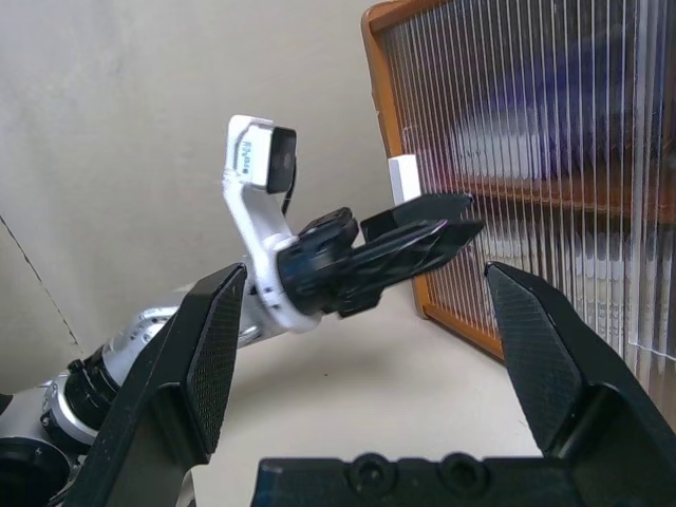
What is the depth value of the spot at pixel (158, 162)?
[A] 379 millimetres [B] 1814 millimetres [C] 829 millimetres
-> C
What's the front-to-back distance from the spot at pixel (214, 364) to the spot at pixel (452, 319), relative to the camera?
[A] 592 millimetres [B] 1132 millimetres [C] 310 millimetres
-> C
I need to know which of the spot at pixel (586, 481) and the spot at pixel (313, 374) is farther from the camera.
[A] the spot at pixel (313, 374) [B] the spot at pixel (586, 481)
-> A
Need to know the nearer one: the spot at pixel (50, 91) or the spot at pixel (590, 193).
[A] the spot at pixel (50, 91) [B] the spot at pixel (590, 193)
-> B
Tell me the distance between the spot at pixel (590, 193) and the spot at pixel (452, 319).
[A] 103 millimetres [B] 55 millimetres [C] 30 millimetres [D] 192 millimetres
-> D
